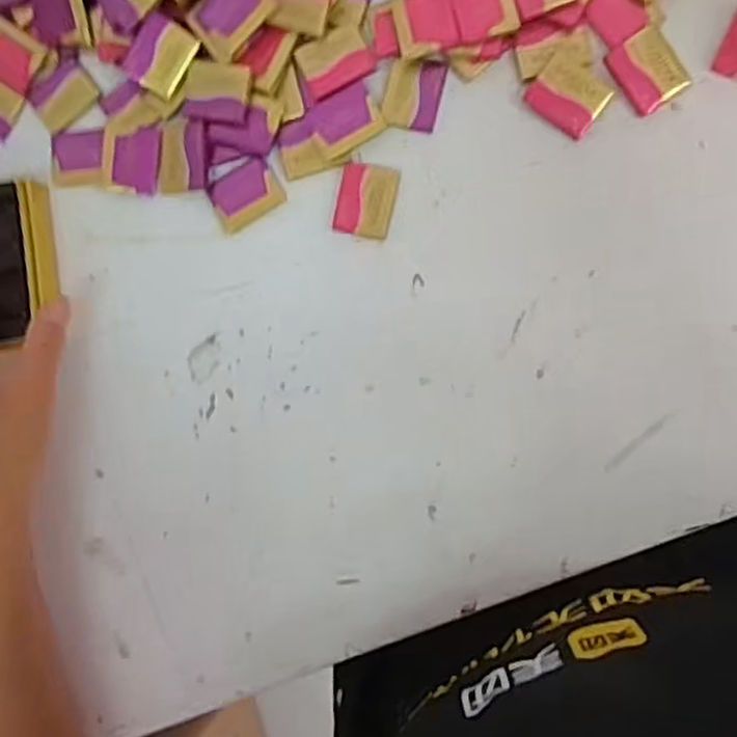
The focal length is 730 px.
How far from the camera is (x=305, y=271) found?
1.381ft

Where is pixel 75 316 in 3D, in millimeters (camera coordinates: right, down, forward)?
(-178, -32, 439)

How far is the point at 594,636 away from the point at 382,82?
0.313 metres

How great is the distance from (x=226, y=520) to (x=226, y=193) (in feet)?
0.632

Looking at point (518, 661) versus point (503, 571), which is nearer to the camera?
point (518, 661)

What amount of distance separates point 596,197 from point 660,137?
4.6 cm

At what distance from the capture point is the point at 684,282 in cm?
39.4

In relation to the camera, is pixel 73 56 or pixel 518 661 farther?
pixel 73 56

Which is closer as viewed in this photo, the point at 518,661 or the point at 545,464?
the point at 518,661

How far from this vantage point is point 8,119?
44.8 cm

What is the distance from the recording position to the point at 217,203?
42.5cm

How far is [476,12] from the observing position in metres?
0.394

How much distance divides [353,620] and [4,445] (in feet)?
0.697

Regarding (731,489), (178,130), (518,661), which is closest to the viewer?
(518,661)

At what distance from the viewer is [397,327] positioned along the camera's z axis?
1.359ft

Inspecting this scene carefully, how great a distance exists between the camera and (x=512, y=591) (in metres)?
0.406

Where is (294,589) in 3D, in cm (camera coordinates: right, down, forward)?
(-4.3, 12.8, 42.2)

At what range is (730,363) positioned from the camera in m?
0.389

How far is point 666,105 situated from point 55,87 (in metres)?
0.361

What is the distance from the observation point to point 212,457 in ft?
1.407

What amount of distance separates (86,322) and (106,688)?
22.0cm

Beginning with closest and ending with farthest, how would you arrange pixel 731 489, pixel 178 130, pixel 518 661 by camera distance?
pixel 518 661 < pixel 731 489 < pixel 178 130

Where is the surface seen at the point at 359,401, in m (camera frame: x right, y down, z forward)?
(-0.005, 0.019, 0.417)
